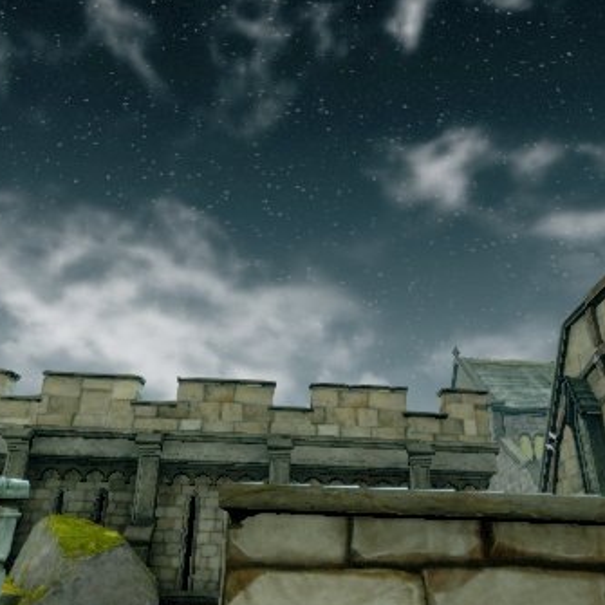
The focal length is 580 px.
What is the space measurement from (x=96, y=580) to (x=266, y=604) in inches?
420

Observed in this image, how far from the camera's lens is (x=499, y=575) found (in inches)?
74.0

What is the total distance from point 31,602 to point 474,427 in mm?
10884

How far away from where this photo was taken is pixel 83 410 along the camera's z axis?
14.5m

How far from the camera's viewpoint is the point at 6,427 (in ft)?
45.8

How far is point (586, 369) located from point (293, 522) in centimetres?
1836

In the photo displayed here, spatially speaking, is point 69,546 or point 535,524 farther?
point 69,546

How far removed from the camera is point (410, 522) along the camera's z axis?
1.95 m

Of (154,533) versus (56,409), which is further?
(56,409)

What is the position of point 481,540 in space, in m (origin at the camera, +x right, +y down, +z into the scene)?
(0.61, 0.83, 1.93)

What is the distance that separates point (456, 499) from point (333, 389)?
44.1 feet

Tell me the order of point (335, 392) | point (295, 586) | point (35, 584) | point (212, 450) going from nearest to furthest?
point (295, 586)
point (35, 584)
point (212, 450)
point (335, 392)

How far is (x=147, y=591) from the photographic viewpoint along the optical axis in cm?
1127

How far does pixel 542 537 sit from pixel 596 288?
17647 millimetres

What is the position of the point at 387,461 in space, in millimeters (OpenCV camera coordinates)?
(2130, 4097, 14308)

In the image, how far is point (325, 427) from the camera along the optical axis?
14712 mm

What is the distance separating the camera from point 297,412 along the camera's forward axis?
14863 millimetres

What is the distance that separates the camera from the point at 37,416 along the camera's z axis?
14366 mm

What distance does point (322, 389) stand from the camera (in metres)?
15.2

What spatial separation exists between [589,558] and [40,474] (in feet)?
47.1

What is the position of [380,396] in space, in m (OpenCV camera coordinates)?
(2.05, 2.60, 15.25)

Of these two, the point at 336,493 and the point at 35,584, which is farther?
the point at 35,584

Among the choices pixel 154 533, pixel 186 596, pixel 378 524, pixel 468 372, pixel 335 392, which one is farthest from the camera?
pixel 468 372
